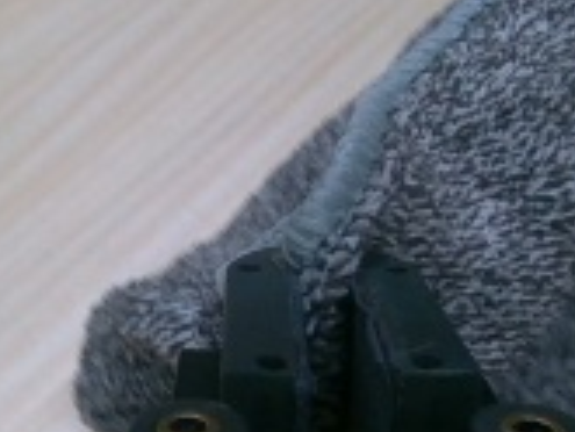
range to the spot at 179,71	251 mm
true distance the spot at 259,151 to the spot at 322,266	129 mm
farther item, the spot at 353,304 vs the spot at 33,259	the spot at 33,259
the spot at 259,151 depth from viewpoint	223 mm
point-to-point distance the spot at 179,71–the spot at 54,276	87 mm
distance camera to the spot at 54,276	198 mm
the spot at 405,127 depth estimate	105 mm
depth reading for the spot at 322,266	97 mm
